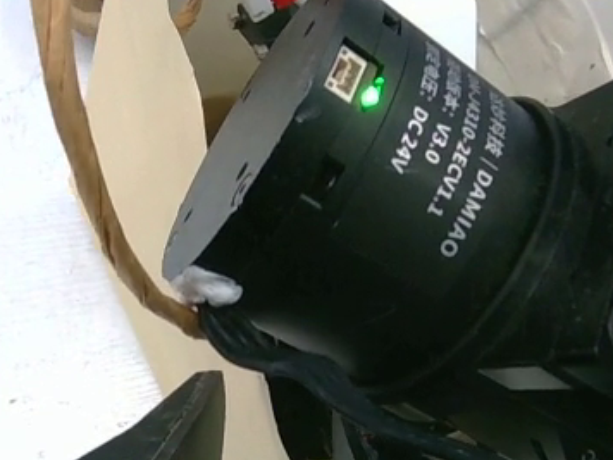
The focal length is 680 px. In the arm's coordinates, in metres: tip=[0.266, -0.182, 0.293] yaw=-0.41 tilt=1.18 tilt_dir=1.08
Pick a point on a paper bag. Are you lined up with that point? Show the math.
Paper bag: pixel (560, 33)
Spot straight below the gripper: (275, 390)
Offset right in the picture ≈ 0.104 m
Offset up in the picture ≈ 0.139 m
Picture right, in the arm's axes = (cos(yaw), sin(yaw)) = (cos(-0.41), sin(-0.41)) = (0.917, -0.399)
Picture up, in the arm's axes = (-sin(yaw), cos(yaw)) = (0.399, 0.917)
Move = offset right × picture right + offset up × picture up = 0.104 × (0.917, -0.399) + 0.139 × (0.399, 0.917) = (0.151, 0.086) m
Goal = tip + move = (0.266, -0.182) + (0.151, 0.086) = (0.417, -0.096) m
Length of the move = √(0.151² + 0.086²) = 0.174 m
Lined up (within 0.02 m)? 0.174 ≥ 0.02, so no
